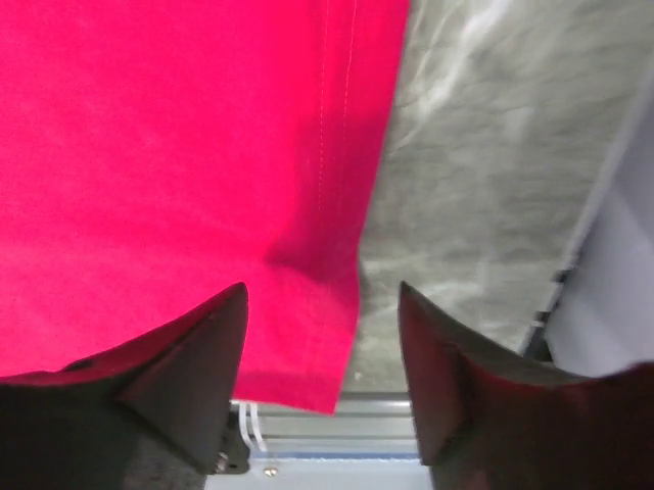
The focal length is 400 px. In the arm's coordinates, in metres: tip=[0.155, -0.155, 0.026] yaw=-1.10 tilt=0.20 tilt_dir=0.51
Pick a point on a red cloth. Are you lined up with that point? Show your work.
Red cloth: at (191, 143)
Where the gripper would land: (322, 260)
Error right in the picture ≈ -0.043 m
Error up in the picture ≈ 0.051 m
Picture right, in the arm's axes = (cos(yaw), sin(yaw)) = (cos(-1.10), sin(-1.10)) = (0.454, -0.891)
Picture up, in the arm's axes = (-sin(yaw), cos(yaw)) = (0.891, 0.454)
Move = error right × picture right + error up × picture up = -0.043 × (0.454, -0.891) + 0.051 × (0.891, 0.454) = (0.026, 0.061) m
Target = tip + move = (0.155, -0.155) + (0.026, 0.061) = (0.181, -0.094) m
Distance to move = √(0.026² + 0.061²) = 0.066 m
Lined up (within 0.02 m)? 0.066 ≥ 0.02, so no
